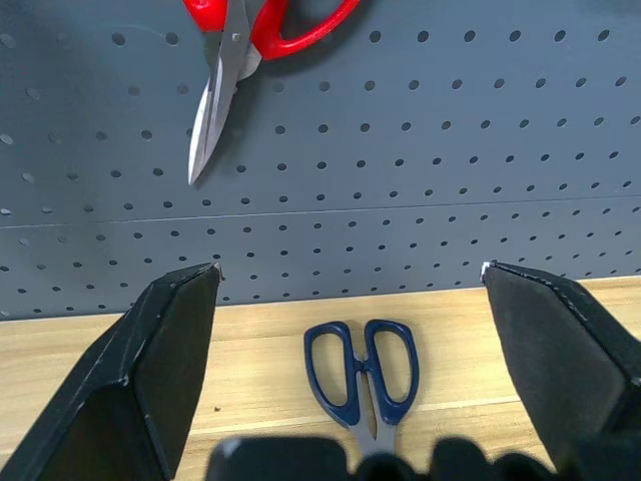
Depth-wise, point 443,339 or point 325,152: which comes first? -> point 325,152
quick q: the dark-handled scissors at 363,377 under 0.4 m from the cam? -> yes
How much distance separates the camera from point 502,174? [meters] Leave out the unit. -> 0.267
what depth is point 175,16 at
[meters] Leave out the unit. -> 0.176
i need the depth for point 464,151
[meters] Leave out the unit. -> 0.250
